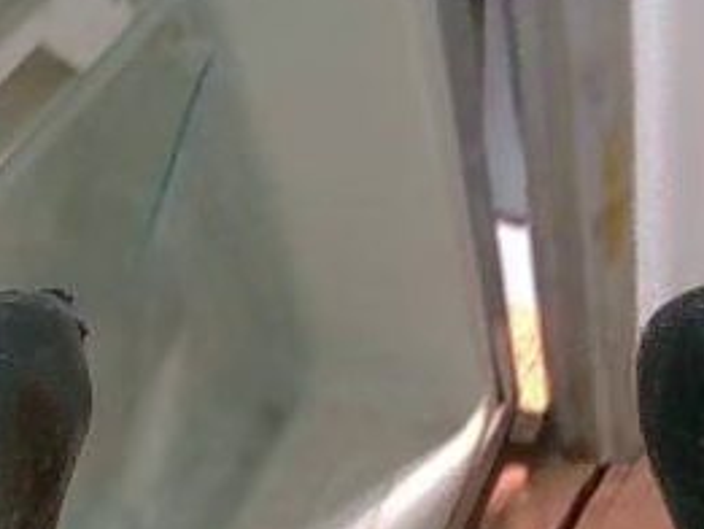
(1) Please tell me whether the spot at pixel <689, 47> or the spot at pixel <400, 452> is farther from the camera.
Solution: spot at pixel <400, 452>
(2) How far does the spot at pixel <381, 527> lie from the point of view of this shot? (Unit: cm) Just the number.
Solution: 43.7
(3) Please determine how far apart the spot at pixel <381, 527> and the spot at pixel <689, 47> are. (Unit: cm) Just the number.
Solution: 22.9
(4) Which is farther from the spot the photo was taken from, the spot at pixel <298, 303> or the spot at pixel <368, 109>?
Solution: spot at pixel <298, 303>
(5) How far are the spot at pixel <298, 303> and the spot at pixel <400, 452> from each other? (Unit: cm) Just the number.
Solution: 7.7
(6) does the spot at pixel <41, 303> exceed 3.9cm in distance from the camera
Solution: yes
(7) Find the depth of the spot at pixel <362, 39>. (Unit: cm) Just the number.
Solution: 35.6
